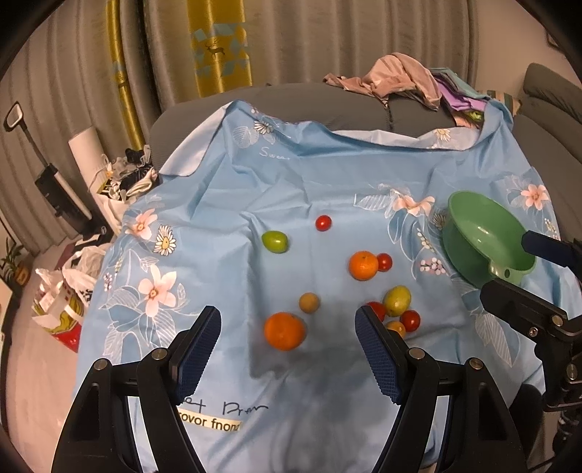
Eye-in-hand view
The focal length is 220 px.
I want to know how far the surface at (175,424) is from the camera.
4.0 cm or so.

Compute the depth of the surface at (212,193) in camera coordinates.
Depth: 48.3 cm.

What's the camera depth reading for the surface at (321,69)?
I'd say 78.1 cm.

does the surface at (396,357) sit further than 4 cm away from the lens
Reply YES or NO.
YES

Is the camera more than 32 cm away from the surface at (423,198)? Reply YES or NO.
YES

